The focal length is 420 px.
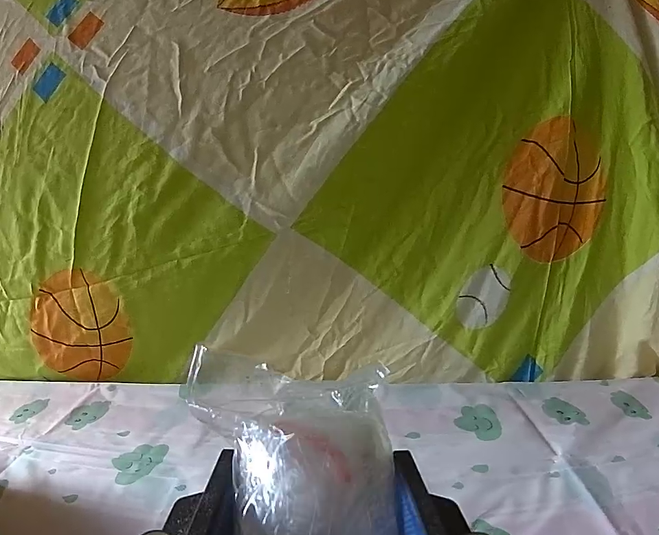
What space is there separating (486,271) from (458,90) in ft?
0.629

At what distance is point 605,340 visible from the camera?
0.427 meters

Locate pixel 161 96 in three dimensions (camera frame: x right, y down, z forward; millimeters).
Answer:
(-165, -182, 383)

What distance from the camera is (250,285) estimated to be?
42.9 centimetres

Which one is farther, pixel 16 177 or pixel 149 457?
pixel 16 177

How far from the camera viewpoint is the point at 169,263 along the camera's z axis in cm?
41.4

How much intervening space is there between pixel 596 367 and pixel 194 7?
60.6cm

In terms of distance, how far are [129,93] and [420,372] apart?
0.434 m

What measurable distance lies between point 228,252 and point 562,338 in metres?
0.381

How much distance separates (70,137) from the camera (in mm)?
386

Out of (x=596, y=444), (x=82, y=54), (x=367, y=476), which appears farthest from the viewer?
(x=82, y=54)

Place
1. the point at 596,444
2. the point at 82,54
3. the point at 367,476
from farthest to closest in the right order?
the point at 82,54 > the point at 596,444 > the point at 367,476

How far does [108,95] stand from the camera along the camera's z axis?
38.1cm

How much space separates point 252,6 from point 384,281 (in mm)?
324

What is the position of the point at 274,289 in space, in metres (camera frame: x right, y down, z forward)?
(-0.057, 0.022, 0.434)

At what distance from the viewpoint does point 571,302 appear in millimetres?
423

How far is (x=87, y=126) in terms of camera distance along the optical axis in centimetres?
38.5

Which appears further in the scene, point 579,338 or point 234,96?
point 579,338

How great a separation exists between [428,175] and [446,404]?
229 millimetres

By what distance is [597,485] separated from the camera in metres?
0.235

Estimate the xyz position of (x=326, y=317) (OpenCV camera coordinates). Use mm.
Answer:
(-3, 53, 446)

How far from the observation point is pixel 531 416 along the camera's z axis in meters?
0.352
